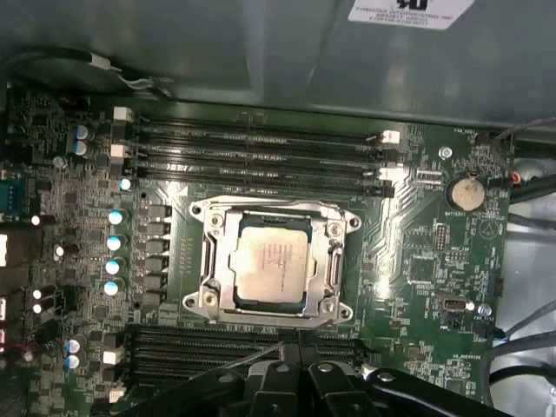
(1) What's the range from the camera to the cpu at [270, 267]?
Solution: 20 cm
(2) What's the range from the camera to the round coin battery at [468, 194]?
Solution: 21 cm
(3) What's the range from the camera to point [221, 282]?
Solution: 20 cm
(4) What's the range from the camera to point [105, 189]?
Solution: 20 cm
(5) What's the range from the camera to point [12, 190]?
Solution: 20 cm
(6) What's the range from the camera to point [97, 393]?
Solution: 21 cm
